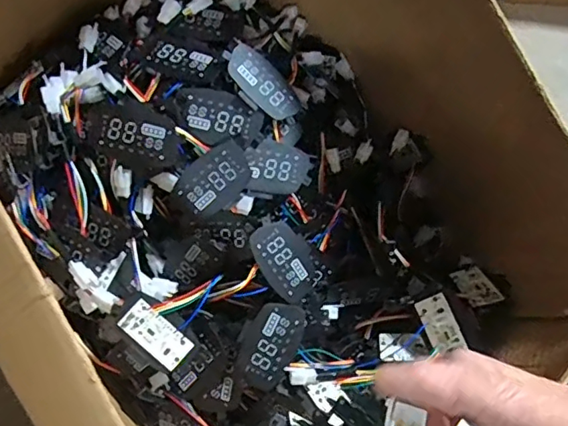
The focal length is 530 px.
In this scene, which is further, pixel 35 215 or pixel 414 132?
pixel 414 132

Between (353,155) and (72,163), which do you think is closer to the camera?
(72,163)

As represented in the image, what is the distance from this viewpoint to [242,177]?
625 millimetres

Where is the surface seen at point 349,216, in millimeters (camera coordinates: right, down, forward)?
(89, 5, 715)

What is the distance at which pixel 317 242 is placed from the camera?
679 millimetres

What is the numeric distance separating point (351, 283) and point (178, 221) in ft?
0.764

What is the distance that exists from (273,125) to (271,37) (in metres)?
0.161

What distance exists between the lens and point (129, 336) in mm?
605

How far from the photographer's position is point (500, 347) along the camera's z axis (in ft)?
1.922

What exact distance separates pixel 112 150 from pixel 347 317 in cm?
36.7

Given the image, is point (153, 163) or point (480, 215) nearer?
point (153, 163)

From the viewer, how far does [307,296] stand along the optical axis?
65.5 centimetres

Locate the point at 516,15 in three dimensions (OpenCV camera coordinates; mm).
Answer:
(618, -527, 1410)

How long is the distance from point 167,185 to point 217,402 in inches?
10.78

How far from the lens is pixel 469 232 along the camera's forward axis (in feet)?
2.473

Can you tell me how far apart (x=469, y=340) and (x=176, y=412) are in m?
0.379

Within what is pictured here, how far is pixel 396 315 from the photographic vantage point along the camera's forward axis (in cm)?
66.6

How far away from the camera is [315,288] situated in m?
0.663

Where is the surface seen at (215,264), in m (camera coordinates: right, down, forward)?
(-0.084, 0.063, 0.648)

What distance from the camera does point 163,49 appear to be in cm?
64.9

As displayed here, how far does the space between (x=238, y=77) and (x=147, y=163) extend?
146mm
